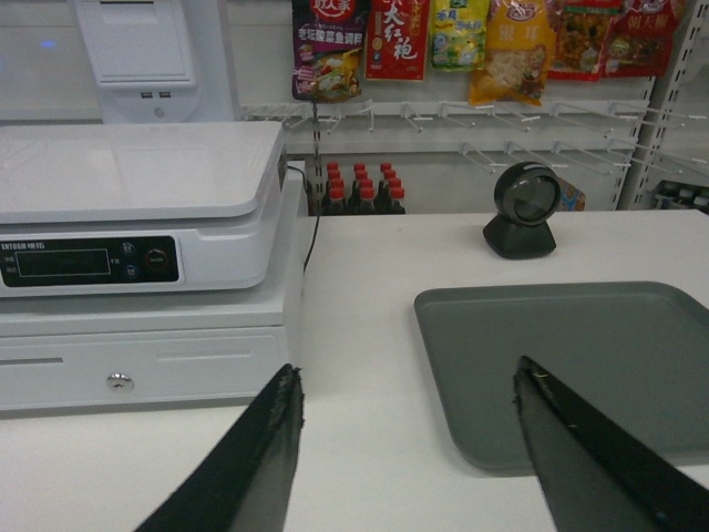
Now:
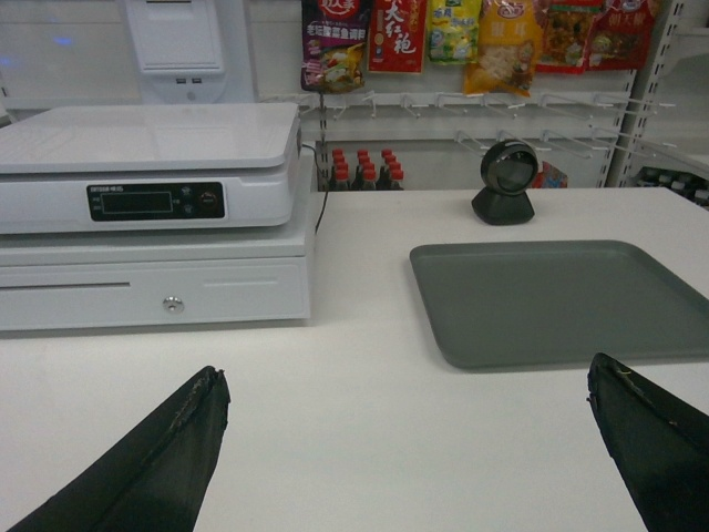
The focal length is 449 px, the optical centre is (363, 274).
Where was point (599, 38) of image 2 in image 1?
[617, 42]
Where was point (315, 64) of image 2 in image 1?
[307, 71]
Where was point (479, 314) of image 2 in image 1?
[500, 385]
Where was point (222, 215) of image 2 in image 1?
[175, 277]
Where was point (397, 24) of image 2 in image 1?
[396, 28]
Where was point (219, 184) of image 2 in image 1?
[171, 239]
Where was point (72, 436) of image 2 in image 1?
out of view
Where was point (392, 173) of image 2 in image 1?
[392, 191]
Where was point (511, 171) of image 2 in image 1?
[530, 197]
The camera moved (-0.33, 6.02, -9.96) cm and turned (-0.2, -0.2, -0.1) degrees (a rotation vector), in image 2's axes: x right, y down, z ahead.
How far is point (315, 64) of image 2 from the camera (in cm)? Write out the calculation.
Same point in image 1: (307, 71)
Lens distortion: small
Without the rotation = (307, 71) rotated by (0.2, 0.2, 0.1) degrees = (309, 69)
Shift in x = 309 - 315 = -6 px, too small to triangulate
Depth by eye ≈ 117.6 cm
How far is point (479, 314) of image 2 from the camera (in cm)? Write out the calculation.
Same point in image 1: (500, 385)
Lens distortion: small
Without the rotation = (500, 385) rotated by (0.2, 0.2, 0.1) degrees = (501, 384)
Shift in y = 384 - 314 = 70 px
Pixels from centre = 384 - 274 = 110 px
Depth = (focal length · move down - pixels from centre · move ahead) / shift = (449 · 6.02 - 110 · (-9.96)) / 70 = (2702.98 - (-1095.6)) / 70 = 3798.58 / 70 = 54.3 cm
